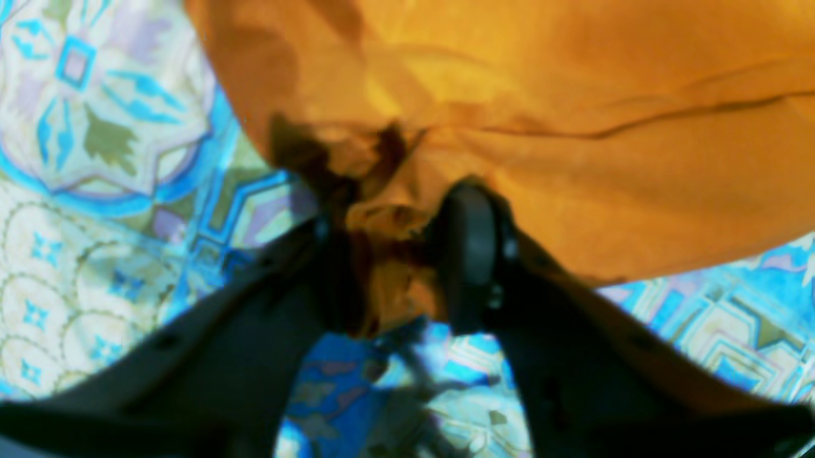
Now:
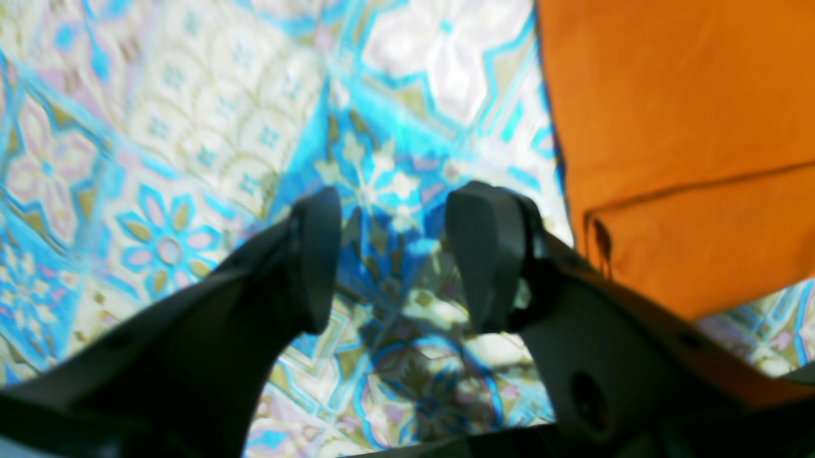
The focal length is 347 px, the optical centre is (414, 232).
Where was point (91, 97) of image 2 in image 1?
out of view
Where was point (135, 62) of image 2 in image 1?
out of view
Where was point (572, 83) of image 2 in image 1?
hidden
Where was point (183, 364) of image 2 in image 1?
on the gripper
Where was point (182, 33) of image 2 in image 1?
out of view
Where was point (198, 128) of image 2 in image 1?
out of view
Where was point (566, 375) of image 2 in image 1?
on the gripper
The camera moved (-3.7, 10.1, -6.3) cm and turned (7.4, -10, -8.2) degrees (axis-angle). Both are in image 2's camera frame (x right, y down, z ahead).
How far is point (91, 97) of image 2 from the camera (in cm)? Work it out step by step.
In image 1: out of view, so can't triangulate
Estimated depth ≈ 20.0 cm
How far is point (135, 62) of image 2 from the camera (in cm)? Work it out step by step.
In image 1: out of view, so can't triangulate
Estimated depth ≈ 19.2 cm
